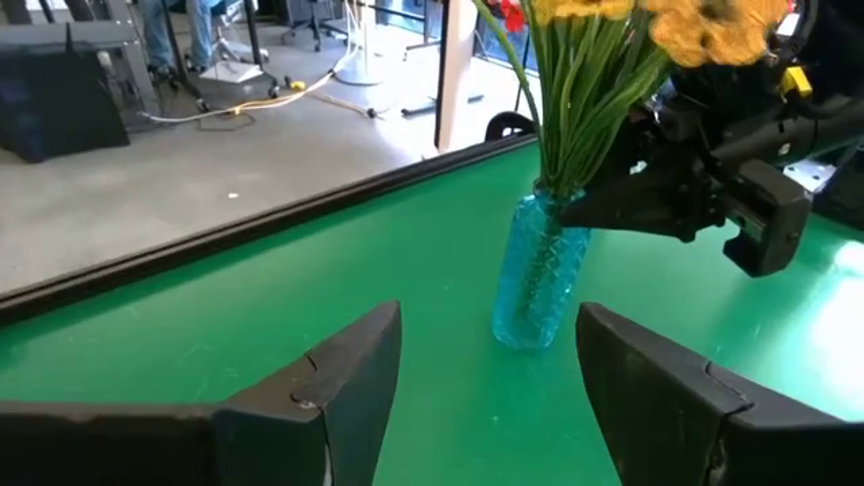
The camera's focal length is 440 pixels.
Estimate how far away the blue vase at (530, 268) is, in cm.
29.9
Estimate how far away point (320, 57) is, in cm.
392.1
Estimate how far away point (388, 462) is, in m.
0.269
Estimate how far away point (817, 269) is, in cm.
47.4
